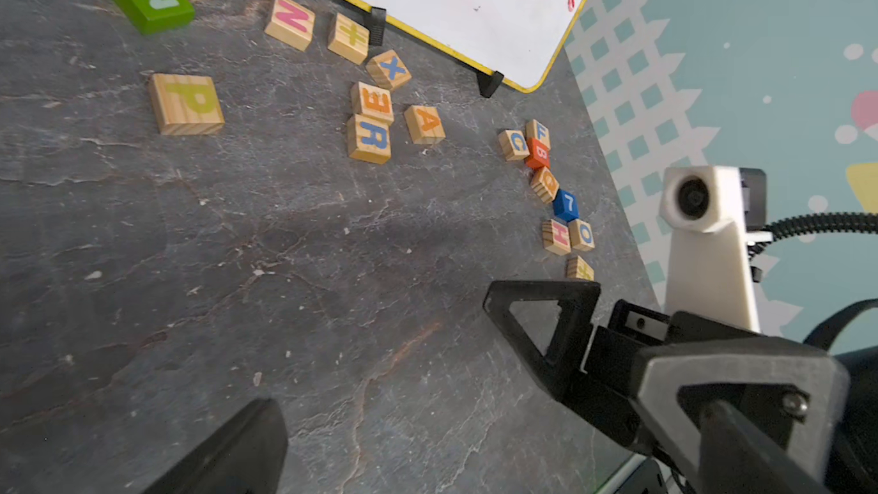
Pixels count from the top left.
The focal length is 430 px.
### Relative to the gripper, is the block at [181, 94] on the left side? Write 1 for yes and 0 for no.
1

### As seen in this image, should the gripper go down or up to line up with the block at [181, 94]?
up

